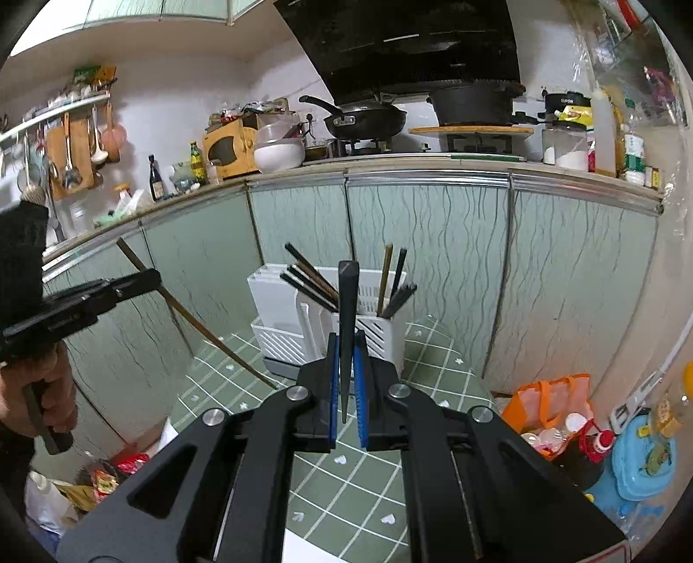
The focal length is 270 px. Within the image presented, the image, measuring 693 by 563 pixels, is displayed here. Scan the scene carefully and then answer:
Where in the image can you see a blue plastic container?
(642, 453)

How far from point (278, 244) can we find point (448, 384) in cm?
79.1

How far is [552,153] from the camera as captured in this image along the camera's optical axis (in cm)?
48.3

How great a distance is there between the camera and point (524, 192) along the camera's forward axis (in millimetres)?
475

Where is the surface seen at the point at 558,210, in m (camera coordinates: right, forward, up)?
(0.473, 0.442, 0.156)

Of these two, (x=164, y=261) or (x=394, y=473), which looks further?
(x=164, y=261)

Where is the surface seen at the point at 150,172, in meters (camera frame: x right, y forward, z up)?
(-0.989, 1.001, 0.546)

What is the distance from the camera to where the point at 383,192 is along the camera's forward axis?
68.4 cm

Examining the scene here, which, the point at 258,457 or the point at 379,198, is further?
the point at 379,198

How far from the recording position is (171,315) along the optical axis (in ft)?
2.514

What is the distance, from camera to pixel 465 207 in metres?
0.582

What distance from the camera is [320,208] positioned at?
0.813 m

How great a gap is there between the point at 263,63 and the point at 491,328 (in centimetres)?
188.9

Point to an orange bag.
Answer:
(551,399)

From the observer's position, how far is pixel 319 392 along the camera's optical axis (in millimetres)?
82

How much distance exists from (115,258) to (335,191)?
0.703 metres

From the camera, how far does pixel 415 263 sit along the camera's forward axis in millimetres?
726

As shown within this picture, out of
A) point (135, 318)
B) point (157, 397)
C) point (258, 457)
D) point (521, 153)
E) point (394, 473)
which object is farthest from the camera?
point (521, 153)

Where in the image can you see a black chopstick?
(347, 304)

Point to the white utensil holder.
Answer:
[285,317]

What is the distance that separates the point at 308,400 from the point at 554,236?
2.111 feet
